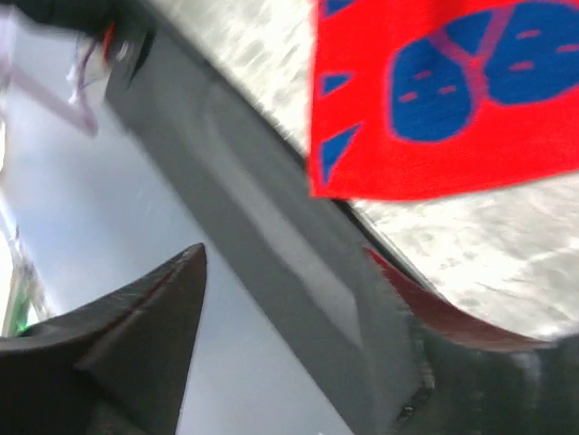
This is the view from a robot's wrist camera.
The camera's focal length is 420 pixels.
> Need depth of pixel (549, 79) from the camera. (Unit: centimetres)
19.7 centimetres
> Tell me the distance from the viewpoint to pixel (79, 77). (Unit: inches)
20.9 inches
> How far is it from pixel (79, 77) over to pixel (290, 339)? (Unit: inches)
17.0 inches
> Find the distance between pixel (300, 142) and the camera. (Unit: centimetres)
30.6 centimetres
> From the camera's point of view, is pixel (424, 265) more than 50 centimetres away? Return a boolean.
False
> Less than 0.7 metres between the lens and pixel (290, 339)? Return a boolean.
True
